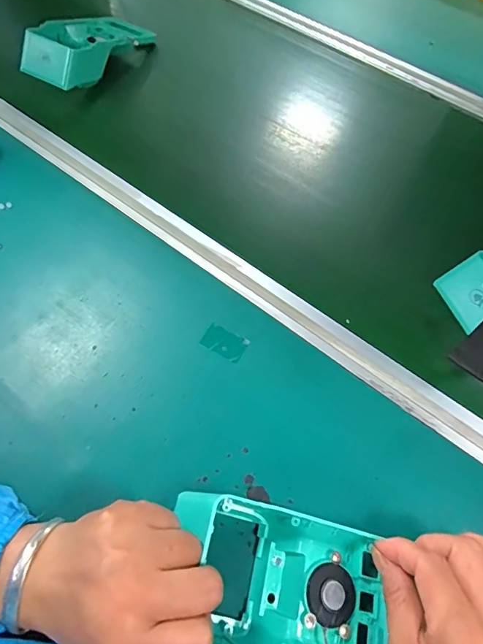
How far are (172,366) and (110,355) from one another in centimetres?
5.4

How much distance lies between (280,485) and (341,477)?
0.049 meters

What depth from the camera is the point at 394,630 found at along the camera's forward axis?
0.245 metres

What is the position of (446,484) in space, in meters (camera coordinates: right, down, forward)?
(0.161, 0.128, 0.331)

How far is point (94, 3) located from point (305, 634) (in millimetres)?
1248

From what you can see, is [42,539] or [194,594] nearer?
[194,594]

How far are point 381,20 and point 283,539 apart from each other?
99.0 cm

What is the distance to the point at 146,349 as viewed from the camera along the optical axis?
0.371 m

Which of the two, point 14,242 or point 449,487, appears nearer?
point 449,487

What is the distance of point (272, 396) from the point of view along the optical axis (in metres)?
0.351

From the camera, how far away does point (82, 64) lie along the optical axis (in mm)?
528

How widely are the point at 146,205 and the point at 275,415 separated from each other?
26.2 centimetres

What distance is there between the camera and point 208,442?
33.4 cm

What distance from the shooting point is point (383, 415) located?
1.156 feet

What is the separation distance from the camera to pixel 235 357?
1.216 feet

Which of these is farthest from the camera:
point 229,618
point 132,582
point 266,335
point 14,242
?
point 14,242

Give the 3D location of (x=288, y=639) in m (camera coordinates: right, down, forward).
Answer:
(0.029, 0.194, 0.257)

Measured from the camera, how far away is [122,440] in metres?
0.331

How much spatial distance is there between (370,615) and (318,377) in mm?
168

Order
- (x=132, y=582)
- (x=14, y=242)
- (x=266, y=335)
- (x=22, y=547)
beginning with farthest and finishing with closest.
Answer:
1. (x=14, y=242)
2. (x=266, y=335)
3. (x=22, y=547)
4. (x=132, y=582)

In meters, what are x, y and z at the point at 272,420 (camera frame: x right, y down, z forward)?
(0.026, 0.080, 0.342)

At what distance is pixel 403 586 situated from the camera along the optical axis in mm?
254

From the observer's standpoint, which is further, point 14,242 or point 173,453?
point 14,242
